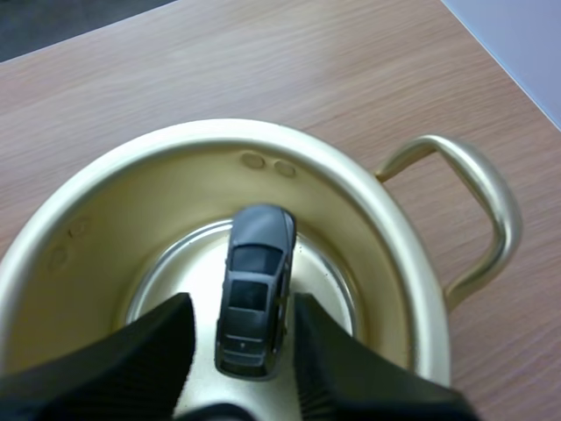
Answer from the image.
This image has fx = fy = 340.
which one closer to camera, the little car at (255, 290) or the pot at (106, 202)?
the little car
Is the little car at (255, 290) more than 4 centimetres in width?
no
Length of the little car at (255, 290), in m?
approx. 0.060 metres
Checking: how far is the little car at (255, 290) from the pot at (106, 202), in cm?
approx. 8.3 centimetres
